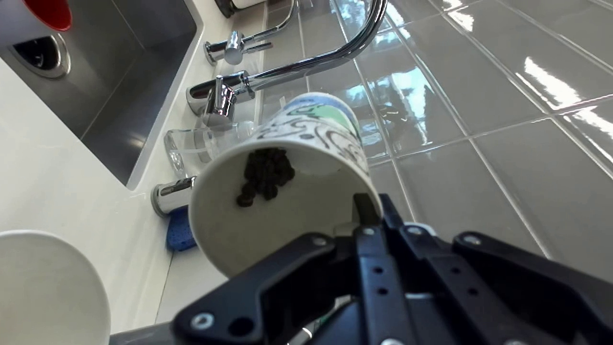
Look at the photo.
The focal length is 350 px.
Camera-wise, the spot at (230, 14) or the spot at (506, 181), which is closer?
the spot at (506, 181)

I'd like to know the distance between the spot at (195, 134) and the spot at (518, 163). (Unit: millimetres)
436 millimetres

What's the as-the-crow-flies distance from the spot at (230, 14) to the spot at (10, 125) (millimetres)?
824 millimetres

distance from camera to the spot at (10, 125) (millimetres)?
285 millimetres

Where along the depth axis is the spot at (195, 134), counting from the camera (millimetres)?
527 millimetres

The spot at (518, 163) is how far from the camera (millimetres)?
418 millimetres

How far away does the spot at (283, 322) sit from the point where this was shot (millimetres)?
105 millimetres

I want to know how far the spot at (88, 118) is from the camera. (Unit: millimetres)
606 millimetres

